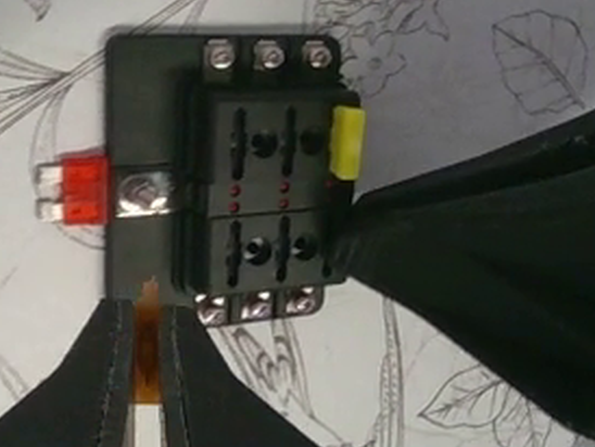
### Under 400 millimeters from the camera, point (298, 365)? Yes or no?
Yes.

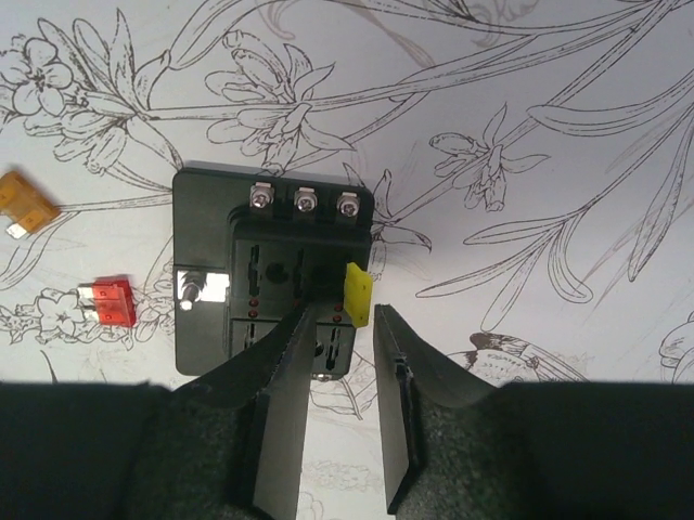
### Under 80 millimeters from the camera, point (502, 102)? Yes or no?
No.

